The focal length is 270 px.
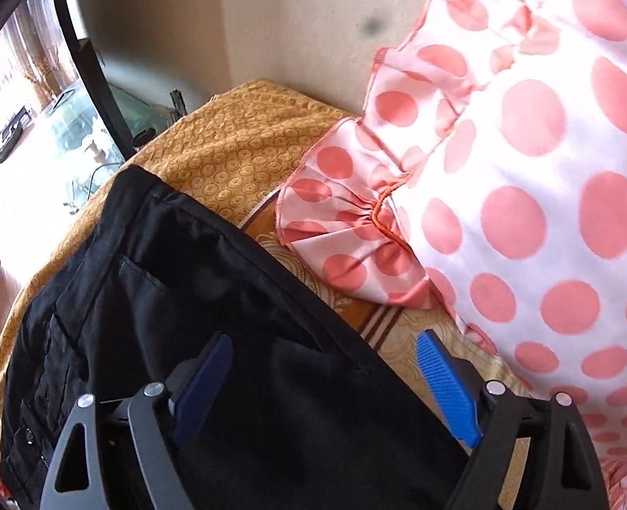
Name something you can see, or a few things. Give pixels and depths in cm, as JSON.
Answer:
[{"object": "orange cloth", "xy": [222, 145], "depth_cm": 18.6}, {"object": "pants", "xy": [205, 293], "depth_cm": 13.6}]

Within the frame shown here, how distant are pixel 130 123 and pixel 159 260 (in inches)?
20.43

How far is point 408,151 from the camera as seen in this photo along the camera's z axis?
13.2 centimetres

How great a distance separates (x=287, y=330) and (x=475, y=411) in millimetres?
98

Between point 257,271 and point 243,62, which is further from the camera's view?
point 243,62

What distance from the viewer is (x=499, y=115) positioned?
0.07 metres

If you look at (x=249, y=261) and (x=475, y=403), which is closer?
(x=475, y=403)

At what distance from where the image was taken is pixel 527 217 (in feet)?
0.23

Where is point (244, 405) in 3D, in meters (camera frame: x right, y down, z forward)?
(-0.036, 0.076, 0.118)

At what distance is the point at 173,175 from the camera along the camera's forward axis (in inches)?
6.84

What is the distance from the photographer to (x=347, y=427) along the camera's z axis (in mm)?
115

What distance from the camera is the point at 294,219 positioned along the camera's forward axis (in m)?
0.16

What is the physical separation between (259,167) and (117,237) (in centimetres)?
10.7

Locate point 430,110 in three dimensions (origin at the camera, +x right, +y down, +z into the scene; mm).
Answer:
(58, -73, 111)

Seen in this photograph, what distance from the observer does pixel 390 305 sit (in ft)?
0.49

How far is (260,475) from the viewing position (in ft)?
0.33

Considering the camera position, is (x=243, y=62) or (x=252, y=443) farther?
(x=243, y=62)

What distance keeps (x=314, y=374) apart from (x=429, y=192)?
10.5 centimetres
